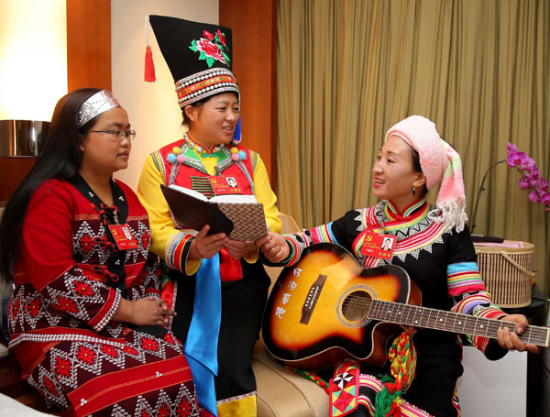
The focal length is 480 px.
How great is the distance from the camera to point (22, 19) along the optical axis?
295 cm

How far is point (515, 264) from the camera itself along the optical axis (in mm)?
2150

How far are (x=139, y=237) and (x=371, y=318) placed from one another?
0.84 metres

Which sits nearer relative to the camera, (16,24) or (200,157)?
(200,157)

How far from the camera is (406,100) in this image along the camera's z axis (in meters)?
3.07

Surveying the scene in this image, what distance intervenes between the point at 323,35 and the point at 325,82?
34cm

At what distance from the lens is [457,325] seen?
1434 mm

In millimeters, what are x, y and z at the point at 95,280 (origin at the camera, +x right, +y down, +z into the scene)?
(-561, 227, 1504)

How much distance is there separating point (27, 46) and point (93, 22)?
443mm

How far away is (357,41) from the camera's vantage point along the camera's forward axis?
3.30m

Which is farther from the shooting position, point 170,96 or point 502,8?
point 170,96

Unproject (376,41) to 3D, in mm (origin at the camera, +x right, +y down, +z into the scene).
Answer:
(673, -1109, 3191)

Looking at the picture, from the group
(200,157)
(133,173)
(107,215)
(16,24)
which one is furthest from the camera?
(133,173)

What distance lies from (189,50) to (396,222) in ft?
3.43

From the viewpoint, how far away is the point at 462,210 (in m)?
1.68

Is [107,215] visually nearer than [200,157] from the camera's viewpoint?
Yes

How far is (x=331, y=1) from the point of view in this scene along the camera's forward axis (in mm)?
3426

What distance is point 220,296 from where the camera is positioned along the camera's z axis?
1.79 m

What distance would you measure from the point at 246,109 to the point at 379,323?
268 centimetres

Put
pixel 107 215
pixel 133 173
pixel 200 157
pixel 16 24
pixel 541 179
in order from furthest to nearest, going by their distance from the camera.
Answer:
pixel 133 173, pixel 16 24, pixel 541 179, pixel 200 157, pixel 107 215

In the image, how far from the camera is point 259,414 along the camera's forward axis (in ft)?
5.33

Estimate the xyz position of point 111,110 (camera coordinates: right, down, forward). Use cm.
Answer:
(-56, -34, 166)

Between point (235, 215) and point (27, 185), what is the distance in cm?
70
